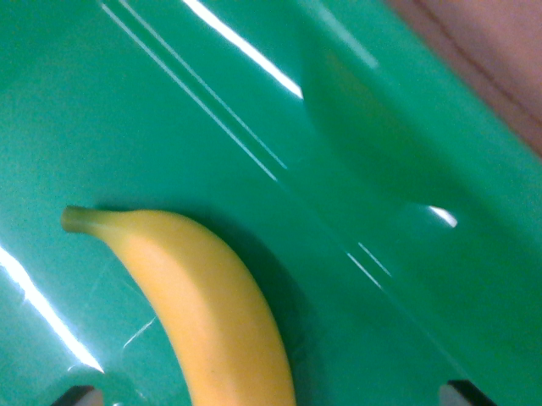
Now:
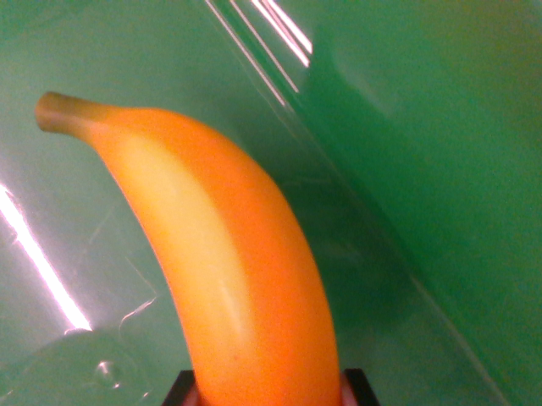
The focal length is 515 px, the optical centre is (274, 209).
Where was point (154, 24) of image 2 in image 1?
[124, 99]
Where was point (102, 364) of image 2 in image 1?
[113, 401]
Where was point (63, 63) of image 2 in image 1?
[48, 141]
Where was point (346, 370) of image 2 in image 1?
on the gripper
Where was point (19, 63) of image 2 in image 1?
[8, 146]
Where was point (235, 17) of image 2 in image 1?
[194, 85]
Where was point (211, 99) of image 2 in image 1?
[182, 158]
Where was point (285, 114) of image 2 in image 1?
[248, 163]
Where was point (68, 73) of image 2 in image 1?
[53, 149]
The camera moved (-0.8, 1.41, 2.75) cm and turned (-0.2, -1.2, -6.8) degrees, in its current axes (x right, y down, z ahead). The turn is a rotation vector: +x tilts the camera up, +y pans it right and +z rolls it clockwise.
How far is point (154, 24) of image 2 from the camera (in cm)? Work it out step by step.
Match in image 1: (124, 99)
Lens distortion: small
Corrected for the turn = (124, 99) rotated by (0.2, 1.2, 6.8) degrees = (150, 81)
Disparity in y = 81 - 24 = 57 px
Pixels from centre = 81 - 209 = -128 px
Depth = (focal length × move down - pixels from centre × move ahead) / disparity = (515 × 1.41 - (-128) × 2.75) / 57 = (726.15 - (-352)) / 57 = 1078.15 / 57 = 18.9 cm
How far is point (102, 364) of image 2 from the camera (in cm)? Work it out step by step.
Match in image 1: (113, 401)
Lens distortion: small
Corrected for the turn = (113, 401) rotated by (0.2, 1.2, 6.8) degrees = (104, 378)
Disparity in y = 378 - 364 = 14 px
Pixels from centre = 378 - 209 = 169 px
Depth = (focal length × move down - pixels from centre × move ahead) / disparity = (515 × 1.41 - 169 × 2.75) / 14 = (726.15 - 464.75) / 14 = 261.4 / 14 = 18.7 cm
